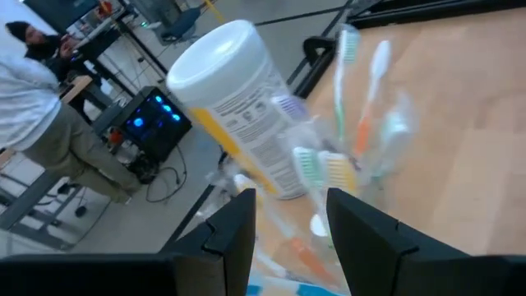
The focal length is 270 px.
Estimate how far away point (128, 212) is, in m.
2.152
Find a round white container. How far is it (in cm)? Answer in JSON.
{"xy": [225, 81], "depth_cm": 23.7}
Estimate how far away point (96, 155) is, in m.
1.994
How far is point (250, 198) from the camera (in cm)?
9.4
